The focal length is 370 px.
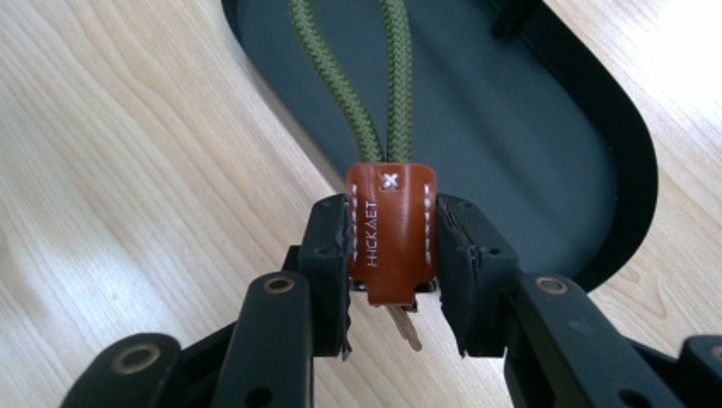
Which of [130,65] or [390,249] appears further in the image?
[130,65]

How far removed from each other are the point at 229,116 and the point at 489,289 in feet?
0.673

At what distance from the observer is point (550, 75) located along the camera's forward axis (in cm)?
23.4

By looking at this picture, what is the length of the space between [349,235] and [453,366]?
159 millimetres

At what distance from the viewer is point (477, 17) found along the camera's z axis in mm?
241

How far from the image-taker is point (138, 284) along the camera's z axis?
0.219 m

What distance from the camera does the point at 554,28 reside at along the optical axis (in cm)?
21.5

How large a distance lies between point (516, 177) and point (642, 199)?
0.220 feet

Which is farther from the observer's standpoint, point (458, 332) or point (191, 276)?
point (191, 276)

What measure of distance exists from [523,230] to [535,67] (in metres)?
0.105

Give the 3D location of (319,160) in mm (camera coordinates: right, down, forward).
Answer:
(-25, -27, 229)

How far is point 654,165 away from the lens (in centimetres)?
19.7

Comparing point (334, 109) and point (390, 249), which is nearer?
point (390, 249)

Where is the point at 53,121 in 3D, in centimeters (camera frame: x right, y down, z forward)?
(-19.4, -5.2, 23.2)

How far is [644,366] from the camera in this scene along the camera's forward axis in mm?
51

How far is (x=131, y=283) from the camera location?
8.64 inches

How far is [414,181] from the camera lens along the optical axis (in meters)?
0.096

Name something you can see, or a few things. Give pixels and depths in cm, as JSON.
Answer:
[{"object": "brown leather key fob", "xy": [392, 230], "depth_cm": 9.5}, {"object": "dark oval tray", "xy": [530, 128], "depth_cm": 23.0}]
